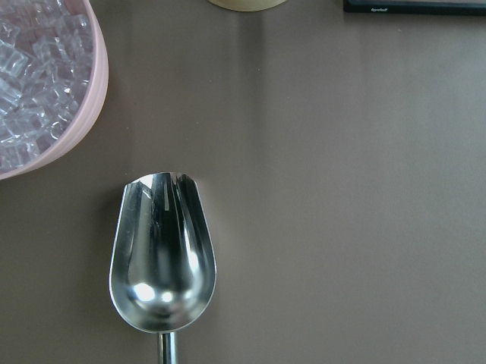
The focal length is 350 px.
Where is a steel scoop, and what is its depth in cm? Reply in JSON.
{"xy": [162, 269], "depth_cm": 32.8}
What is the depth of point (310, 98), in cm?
35.3
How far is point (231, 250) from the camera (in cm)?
35.2
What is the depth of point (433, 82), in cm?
35.1
